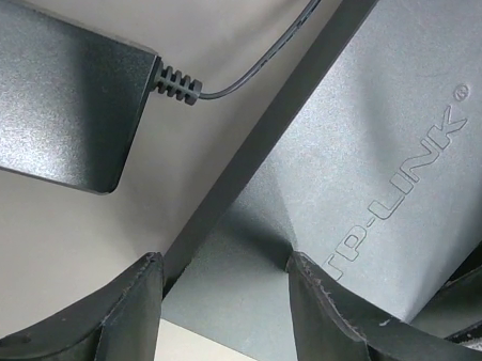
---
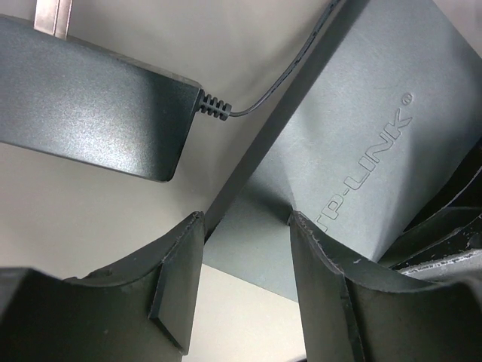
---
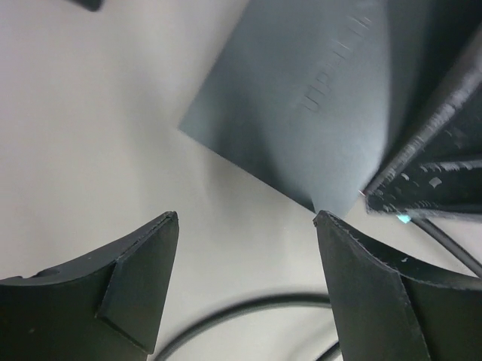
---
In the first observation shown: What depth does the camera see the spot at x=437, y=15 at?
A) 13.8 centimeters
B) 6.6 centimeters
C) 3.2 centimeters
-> A
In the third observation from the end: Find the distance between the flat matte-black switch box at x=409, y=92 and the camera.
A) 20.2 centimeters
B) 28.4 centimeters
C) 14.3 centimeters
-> C
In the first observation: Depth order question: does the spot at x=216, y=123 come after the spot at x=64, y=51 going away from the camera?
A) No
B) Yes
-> B
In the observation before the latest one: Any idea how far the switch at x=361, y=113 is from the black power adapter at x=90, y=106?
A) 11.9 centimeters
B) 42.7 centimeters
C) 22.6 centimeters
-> A
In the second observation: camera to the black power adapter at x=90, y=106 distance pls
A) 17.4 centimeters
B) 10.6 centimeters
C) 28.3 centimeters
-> B
